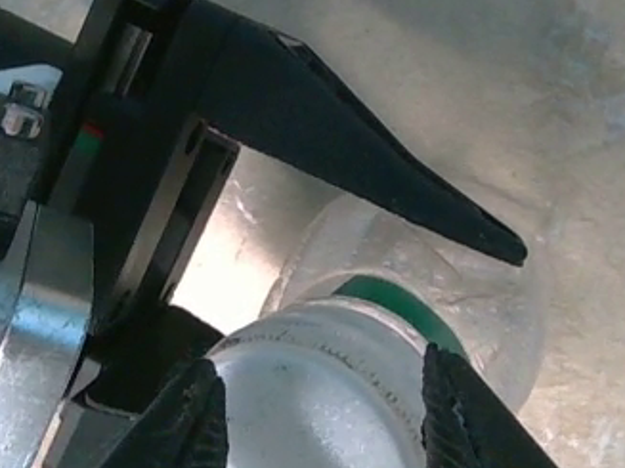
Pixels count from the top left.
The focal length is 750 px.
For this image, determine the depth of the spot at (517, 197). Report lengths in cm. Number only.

24.7

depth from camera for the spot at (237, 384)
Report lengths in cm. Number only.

9.9

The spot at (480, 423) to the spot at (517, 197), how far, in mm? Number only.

181

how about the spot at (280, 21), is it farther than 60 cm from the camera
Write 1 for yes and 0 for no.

0

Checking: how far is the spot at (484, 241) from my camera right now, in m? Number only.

0.161

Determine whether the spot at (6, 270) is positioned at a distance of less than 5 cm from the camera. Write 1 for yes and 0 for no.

0

